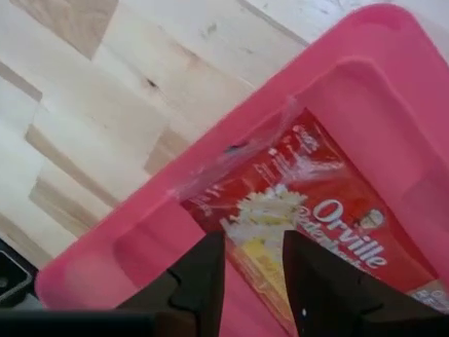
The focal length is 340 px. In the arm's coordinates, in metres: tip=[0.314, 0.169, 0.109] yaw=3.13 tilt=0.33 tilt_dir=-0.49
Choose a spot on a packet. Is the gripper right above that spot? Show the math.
Packet: at (295, 188)
Where the gripper would land: (289, 184)
Error right in the picture ≈ 0.003 m
Error up in the picture ≈ -0.002 m
Picture right, in the arm's axes = (cos(yaw), sin(yaw)) = (cos(3.13), sin(3.13)) = (-1.000, 0.012)
Picture up, in the arm's axes = (-sin(yaw), cos(yaw)) = (-0.012, -1.000)
Move = error right × picture right + error up × picture up = 0.003 × (-1.000, 0.012) + (-0.002) × (-0.012, -1.000) = (-0.003, 0.002) m
Goal = tip + move = (0.314, 0.169) + (-0.003, 0.002) = (0.311, 0.171) m
Length of the move = √((-0.003)² + 0.002²) = 0.004 m
Lined up (within 0.02 m)? 0.004 < 0.02, so yes
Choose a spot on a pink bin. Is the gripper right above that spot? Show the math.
Pink bin: at (372, 80)
Where the gripper would land: (289, 184)
Error right in the picture ≈ 0.044 m
Error up in the picture ≈ 0.062 m
Picture right, in the arm's axes = (cos(yaw), sin(yaw)) = (cos(3.13), sin(3.13)) = (-1.000, 0.012)
Picture up, in the arm's axes = (-sin(yaw), cos(yaw)) = (-0.012, -1.000)
Move = error right × picture right + error up × picture up = 0.044 × (-1.000, 0.012) + 0.062 × (-0.012, -1.000) = (-0.045, -0.061) m
Goal = tip + move = (0.314, 0.169) + (-0.045, -0.061) = (0.269, 0.108) m
Length of the move = √((-0.045)² + (-0.061)²) = 0.076 m
Lined up (within 0.02 m)? 0.076 ≥ 0.02, so no
